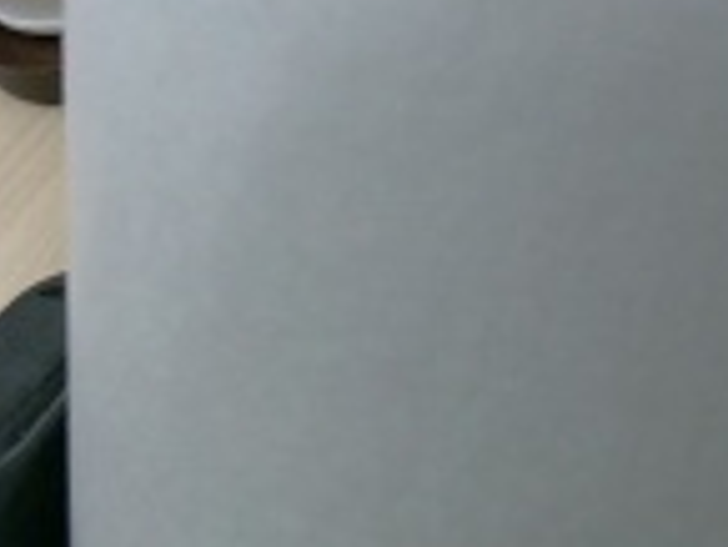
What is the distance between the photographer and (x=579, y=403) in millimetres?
54

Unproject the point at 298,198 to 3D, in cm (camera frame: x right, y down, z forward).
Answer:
(-0.3, -0.4, 5.6)

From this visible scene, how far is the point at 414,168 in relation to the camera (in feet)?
0.175

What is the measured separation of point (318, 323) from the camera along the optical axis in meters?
0.057

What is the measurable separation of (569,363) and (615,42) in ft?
0.052

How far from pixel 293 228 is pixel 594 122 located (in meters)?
0.016

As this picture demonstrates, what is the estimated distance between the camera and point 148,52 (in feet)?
0.192

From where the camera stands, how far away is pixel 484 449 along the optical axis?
0.056 m

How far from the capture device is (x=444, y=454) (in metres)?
0.056

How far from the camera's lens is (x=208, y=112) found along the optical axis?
57 millimetres

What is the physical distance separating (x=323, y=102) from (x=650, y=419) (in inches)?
0.89

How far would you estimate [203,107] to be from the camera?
0.057 m

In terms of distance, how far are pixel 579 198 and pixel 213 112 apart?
0.063 ft

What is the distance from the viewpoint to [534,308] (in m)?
0.054

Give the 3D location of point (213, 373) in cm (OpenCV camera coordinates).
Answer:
(-0.8, 0.5, 6.0)

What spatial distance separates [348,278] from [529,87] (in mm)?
13

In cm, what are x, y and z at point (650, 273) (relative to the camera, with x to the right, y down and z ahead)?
(1.4, 0.0, 5.2)
